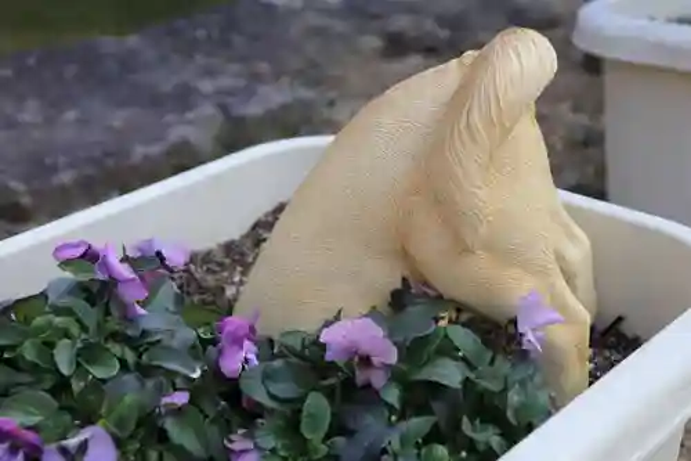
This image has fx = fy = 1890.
Of the purple pansy flower located at (361, 349) and pixel (362, 141), the camera is farther from pixel (362, 141).
Of the green leaf located at (173, 360) and pixel (668, 94), the camera is farther from pixel (668, 94).
The cream animal statue lies at roughly 1096 mm from the camera.
Looking through the camera, pixel (441, 190) is about 1085 mm away.
The camera depth at pixel (498, 194) is 1111 mm.
The cream animal statue located at (437, 208) lies at a distance from the green leaf located at (173, 360) of about 186 mm.
